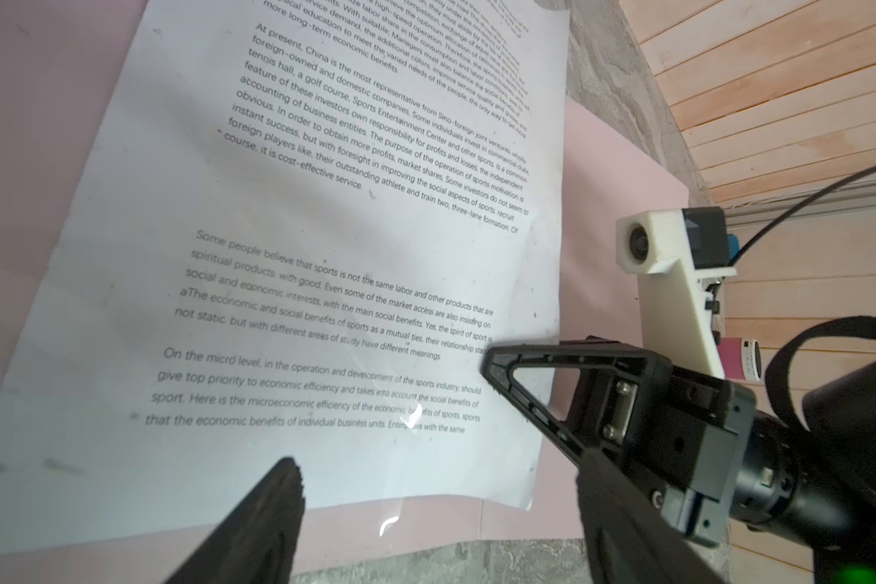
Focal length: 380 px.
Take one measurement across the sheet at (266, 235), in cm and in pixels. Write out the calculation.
Physical span: about 25.7 cm
Edge pixels: (63, 229), (558, 245)
Span in the image = sqrt((558 - 63)^2 + (245 - 229)^2) = 495 px
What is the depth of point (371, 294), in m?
0.18
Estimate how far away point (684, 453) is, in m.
0.16
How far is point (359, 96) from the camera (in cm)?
18.5
